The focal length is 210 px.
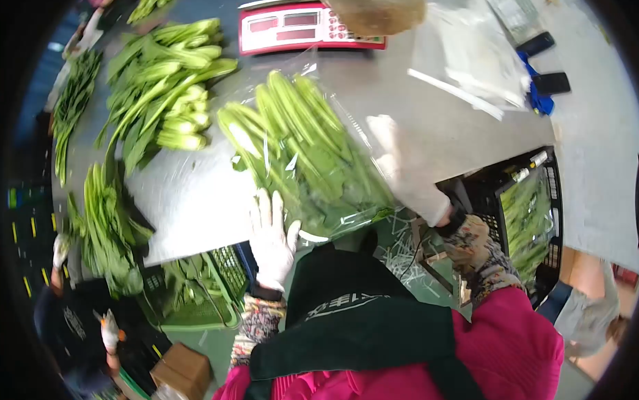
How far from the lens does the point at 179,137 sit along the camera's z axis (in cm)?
35.7

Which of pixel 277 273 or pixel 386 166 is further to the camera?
pixel 277 273

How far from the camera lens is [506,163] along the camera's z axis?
1.560 feet

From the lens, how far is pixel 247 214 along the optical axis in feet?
1.26

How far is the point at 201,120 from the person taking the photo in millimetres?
362

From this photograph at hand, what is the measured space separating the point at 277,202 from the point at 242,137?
132 millimetres

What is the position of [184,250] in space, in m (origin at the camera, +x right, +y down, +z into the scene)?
(-0.308, 0.114, 0.399)

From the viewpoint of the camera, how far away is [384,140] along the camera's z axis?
0.26m

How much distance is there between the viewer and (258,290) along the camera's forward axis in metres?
0.35

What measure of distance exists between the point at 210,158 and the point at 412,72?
1.528 feet

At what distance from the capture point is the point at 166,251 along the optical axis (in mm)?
400

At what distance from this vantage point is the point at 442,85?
0.36 metres

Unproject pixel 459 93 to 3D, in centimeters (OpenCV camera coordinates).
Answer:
(31.6, -24.5, 35.9)

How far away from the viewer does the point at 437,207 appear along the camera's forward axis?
27.6 centimetres

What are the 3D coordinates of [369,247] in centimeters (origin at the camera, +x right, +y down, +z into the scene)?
(29.5, 27.6, 119.3)

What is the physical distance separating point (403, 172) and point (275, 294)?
0.29 meters

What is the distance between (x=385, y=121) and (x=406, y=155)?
0.06 m

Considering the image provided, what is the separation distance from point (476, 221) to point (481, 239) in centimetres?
3.1

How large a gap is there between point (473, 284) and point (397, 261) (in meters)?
1.02

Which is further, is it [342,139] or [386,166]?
[342,139]
